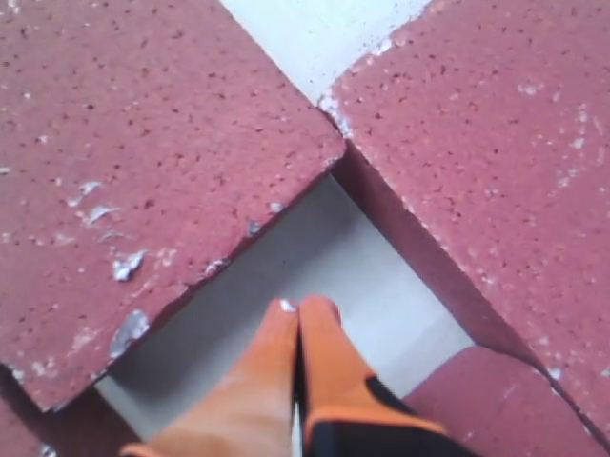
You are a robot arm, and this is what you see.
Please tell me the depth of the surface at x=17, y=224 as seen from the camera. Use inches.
5.0 in
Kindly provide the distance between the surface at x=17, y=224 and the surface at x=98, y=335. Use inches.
1.5 in
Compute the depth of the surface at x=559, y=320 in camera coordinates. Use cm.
14.2 cm
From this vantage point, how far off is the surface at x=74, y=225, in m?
0.128 m
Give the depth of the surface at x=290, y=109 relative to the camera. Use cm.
13.7 cm
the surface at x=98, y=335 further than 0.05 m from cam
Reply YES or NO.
YES
